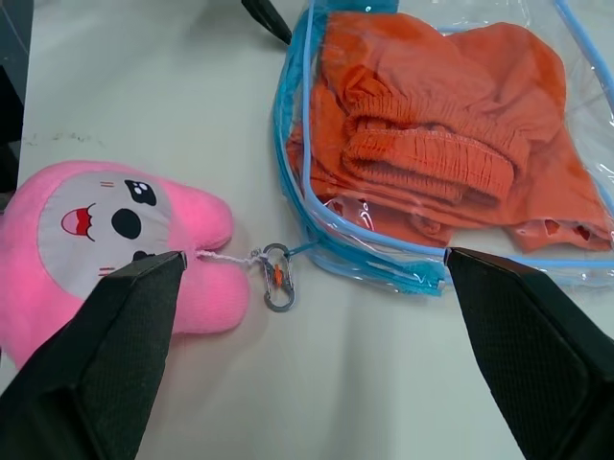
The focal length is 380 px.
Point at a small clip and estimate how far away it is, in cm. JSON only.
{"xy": [278, 278], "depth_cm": 18.2}
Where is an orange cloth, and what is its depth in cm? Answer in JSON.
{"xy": [439, 133], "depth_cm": 20.3}
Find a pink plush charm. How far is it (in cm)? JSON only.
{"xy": [82, 219], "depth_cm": 13.5}
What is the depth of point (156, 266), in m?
0.083
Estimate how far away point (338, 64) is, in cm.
24.8
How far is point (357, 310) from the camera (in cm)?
17.6
